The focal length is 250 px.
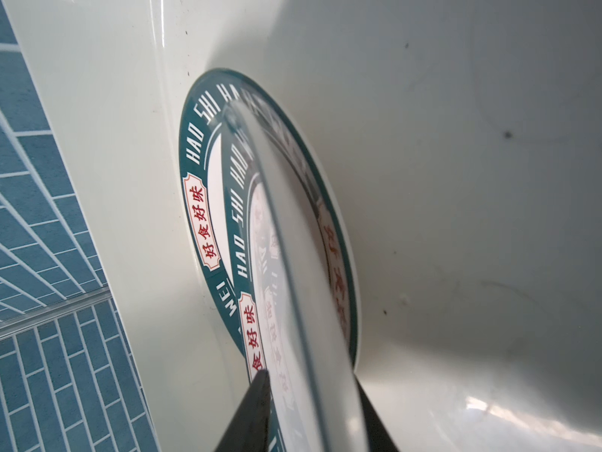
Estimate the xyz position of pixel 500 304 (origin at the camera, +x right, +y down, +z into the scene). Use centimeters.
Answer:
(5.5, 2.0, 7.0)

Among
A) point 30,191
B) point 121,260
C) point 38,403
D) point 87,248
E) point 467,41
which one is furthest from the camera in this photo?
point 38,403

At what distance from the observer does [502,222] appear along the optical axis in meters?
0.064

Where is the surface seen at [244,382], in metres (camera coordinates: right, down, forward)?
(-0.046, 0.119, 0.202)

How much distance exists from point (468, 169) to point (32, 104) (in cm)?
37.0

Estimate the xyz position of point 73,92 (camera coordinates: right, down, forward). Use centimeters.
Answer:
(-14.7, -8.0, 16.3)

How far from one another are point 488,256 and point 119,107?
22.7cm

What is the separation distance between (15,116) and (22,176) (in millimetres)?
92

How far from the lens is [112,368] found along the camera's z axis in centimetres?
69.7

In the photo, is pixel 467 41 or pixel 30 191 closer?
pixel 467 41

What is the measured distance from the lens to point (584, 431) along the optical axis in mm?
62

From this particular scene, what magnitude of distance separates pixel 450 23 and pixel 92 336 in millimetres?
960

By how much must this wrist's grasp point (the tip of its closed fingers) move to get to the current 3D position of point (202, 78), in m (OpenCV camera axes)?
(-0.047, -0.120, 0.030)

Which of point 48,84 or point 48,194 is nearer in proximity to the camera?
point 48,84

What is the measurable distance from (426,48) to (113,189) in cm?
22.3

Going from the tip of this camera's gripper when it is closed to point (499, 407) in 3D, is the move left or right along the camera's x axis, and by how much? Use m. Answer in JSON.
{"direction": "right", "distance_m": 0.061}

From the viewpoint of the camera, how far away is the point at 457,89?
0.064 m

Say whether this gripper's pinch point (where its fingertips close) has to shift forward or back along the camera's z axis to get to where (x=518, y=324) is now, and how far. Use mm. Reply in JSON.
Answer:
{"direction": "back", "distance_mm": 26}

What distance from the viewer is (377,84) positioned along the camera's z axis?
7.8 centimetres

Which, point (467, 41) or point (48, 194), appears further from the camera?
point (48, 194)

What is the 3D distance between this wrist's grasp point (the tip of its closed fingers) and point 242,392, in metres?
0.134

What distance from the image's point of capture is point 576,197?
5.4 cm

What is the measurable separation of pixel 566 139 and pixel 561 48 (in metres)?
0.016

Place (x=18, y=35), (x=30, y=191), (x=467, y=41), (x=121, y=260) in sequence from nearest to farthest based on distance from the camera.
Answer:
(x=467, y=41)
(x=18, y=35)
(x=121, y=260)
(x=30, y=191)

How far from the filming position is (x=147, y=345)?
9.02 inches

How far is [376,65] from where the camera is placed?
0.077 meters

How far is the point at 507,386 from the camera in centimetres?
7.4
